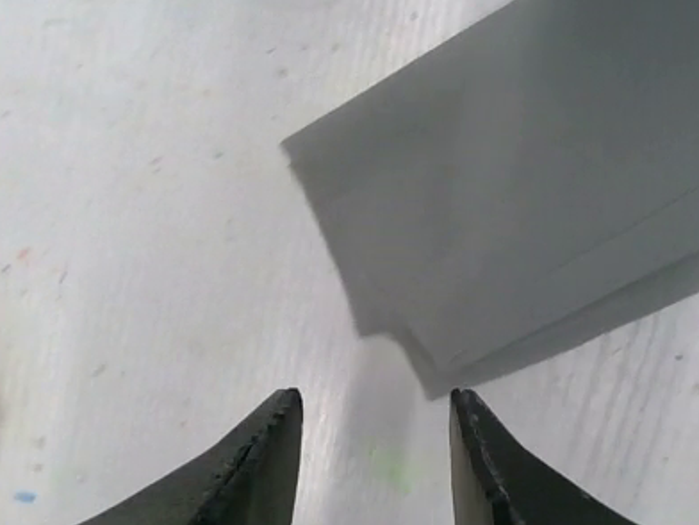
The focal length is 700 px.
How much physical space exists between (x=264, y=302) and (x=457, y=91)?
81mm

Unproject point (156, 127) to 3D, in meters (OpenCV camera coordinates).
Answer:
(-0.055, -0.038, 0.206)

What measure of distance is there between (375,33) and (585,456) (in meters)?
0.133

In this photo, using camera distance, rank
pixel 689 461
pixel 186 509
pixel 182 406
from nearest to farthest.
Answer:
pixel 186 509, pixel 689 461, pixel 182 406

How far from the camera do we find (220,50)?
20.2 centimetres

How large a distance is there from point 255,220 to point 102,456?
0.086 m

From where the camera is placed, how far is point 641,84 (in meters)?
0.183

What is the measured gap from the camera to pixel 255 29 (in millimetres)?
200

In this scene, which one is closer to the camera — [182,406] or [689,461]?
[689,461]

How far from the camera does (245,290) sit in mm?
205

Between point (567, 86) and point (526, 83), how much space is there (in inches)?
0.44

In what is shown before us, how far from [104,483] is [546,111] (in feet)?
0.556

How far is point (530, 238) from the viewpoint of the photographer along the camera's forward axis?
0.190 m

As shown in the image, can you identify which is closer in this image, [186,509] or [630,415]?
[186,509]

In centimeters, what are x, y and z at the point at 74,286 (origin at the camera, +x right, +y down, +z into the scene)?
(-8.1, 0.7, 21.3)

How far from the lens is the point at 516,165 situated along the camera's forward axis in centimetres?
19.0

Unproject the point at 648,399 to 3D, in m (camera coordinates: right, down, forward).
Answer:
(0.084, 0.038, 0.188)

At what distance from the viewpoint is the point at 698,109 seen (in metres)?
0.181

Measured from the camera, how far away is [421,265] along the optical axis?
0.642ft

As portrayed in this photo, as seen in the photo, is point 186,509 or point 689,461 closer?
point 186,509

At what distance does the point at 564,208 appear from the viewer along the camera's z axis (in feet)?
0.617

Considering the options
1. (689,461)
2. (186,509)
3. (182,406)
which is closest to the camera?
(186,509)

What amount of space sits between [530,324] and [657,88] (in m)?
0.073
